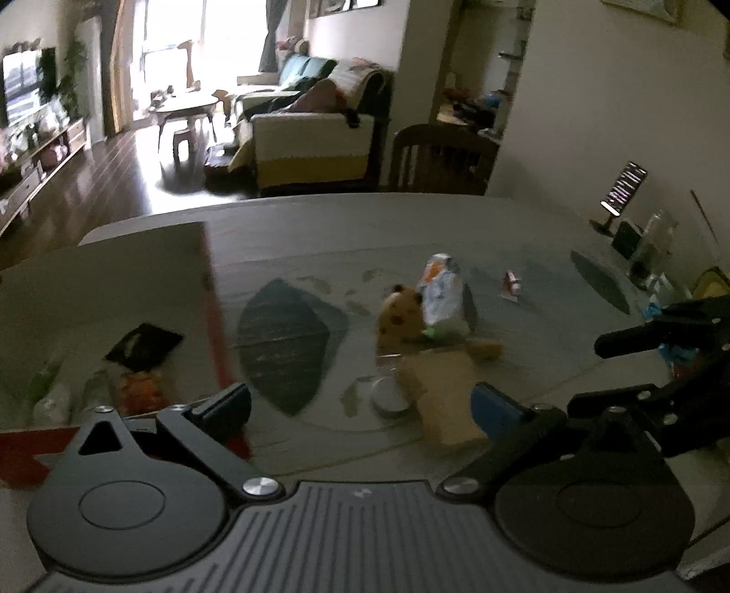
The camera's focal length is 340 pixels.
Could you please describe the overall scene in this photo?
A dark gripper reaches over a large table in a dim home, with an open box on the left and several small items near the middle. Behind the table is a living area with a sofa, a small table and a bright window. Another dark mechanical arm comes in from the right.
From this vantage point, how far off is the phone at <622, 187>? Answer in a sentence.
The phone at <622, 187> is at a depth of 67 cm.
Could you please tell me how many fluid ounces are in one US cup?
Eight fluid ounces
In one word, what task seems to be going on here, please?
Packing
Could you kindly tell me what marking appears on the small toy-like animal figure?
It has dark spots on a brownish-orange surface.
